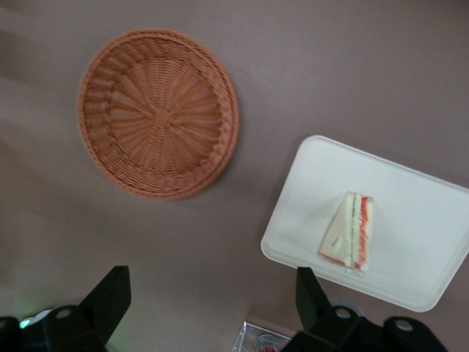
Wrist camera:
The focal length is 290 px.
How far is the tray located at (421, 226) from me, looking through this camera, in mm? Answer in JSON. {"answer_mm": 547}
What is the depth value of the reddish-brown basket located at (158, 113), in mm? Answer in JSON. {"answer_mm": 531}
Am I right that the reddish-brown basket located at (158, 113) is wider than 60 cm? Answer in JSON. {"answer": false}
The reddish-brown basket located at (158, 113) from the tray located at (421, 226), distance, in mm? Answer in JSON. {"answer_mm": 548}
